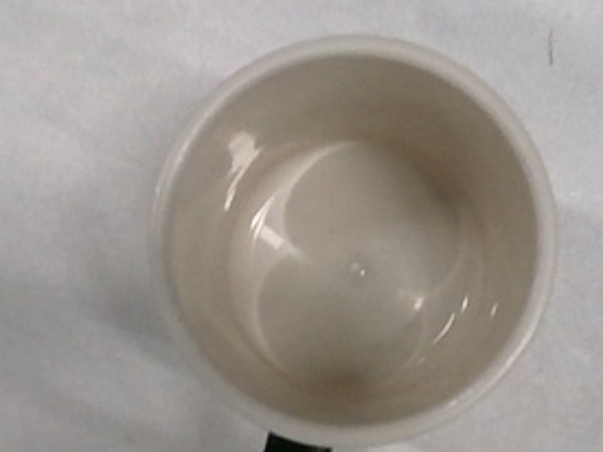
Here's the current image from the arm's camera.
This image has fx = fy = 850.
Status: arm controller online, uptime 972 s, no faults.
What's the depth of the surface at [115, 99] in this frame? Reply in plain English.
29.6 centimetres or so.

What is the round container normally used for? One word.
Drinking

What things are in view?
An empty off-white cup seen from above and a small black piece at its lower edge, on a pale surface.

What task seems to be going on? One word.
Grasping

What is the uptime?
The uptime is 972 s.

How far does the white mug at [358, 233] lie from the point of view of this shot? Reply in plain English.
About 28.2 centimetres.

